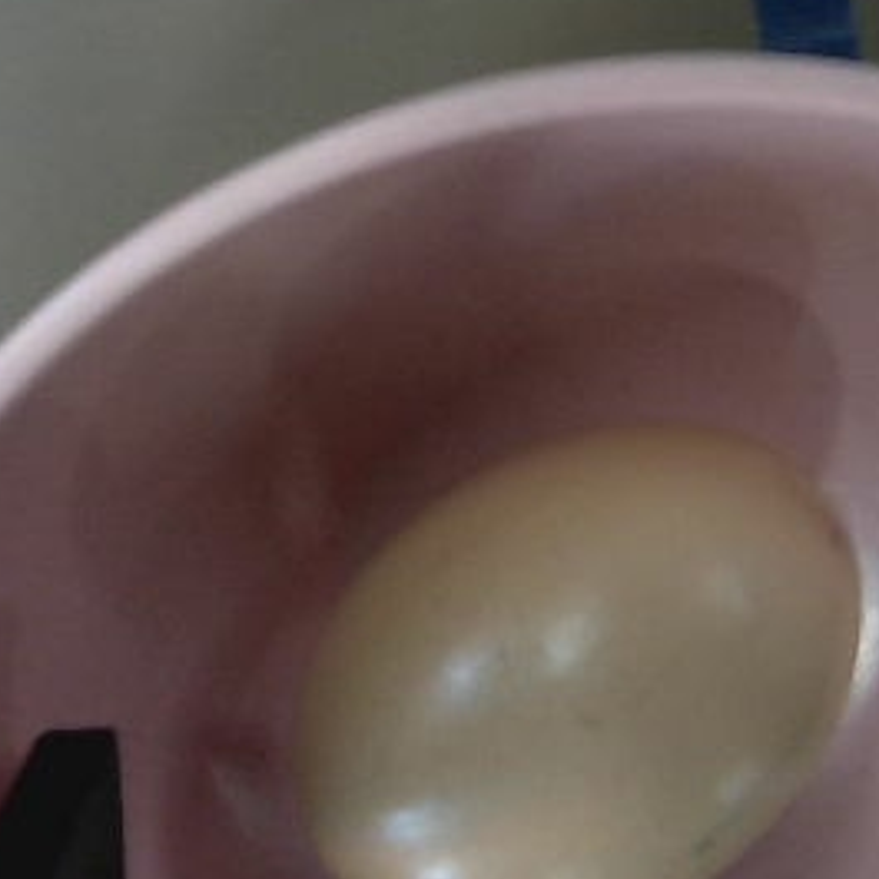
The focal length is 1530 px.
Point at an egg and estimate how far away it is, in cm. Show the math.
Location: (582, 681)
Endpoints: (429, 508), (726, 865)
Apparent span = √((726 - 429)² + (865 - 508)²) = 464 px
Actual span ≈ 4.2 cm
Distance from the camera = focal length · actual span / apparent span = 1530 · 4.2 / 464 = 13.8 cm
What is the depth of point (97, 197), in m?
0.157
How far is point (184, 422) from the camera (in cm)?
14.2
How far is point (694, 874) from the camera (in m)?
0.138
